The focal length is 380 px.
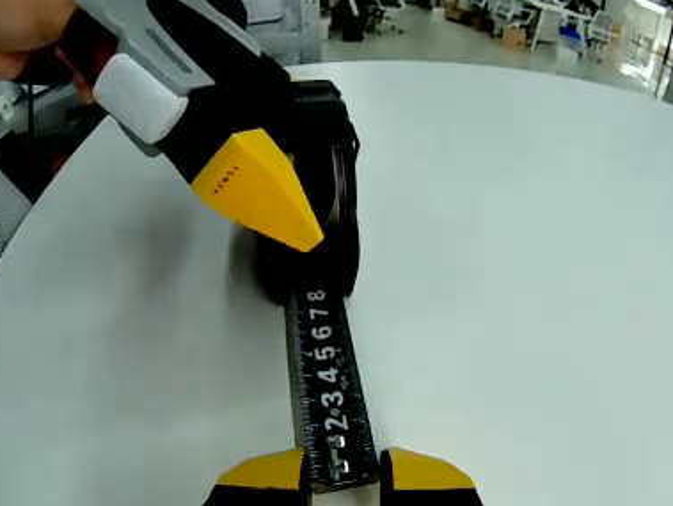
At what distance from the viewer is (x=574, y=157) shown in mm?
287

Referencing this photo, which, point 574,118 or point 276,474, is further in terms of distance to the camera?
point 574,118

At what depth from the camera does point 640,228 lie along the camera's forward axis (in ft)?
0.71

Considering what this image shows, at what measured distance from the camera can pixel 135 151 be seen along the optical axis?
12.69 inches

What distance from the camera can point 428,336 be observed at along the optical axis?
16.4 centimetres

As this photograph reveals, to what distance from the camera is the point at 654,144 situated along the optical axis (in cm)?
33.4

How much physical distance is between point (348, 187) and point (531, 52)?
4574mm

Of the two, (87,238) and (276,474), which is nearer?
(276,474)

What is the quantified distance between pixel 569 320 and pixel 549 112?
1.020ft

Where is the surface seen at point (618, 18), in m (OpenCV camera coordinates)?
(3.748, -3.217, 3.229)

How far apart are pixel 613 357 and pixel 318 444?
5.88 inches

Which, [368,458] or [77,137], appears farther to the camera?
[77,137]

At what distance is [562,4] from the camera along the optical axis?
3277mm

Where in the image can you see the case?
(316,192)

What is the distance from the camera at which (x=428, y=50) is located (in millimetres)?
3242

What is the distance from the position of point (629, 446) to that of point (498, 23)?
491.5cm

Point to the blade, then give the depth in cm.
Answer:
[327,380], 13.2 cm

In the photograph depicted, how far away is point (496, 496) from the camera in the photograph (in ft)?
0.36

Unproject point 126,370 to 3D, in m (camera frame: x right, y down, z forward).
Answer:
(-0.101, 0.055, 0.154)
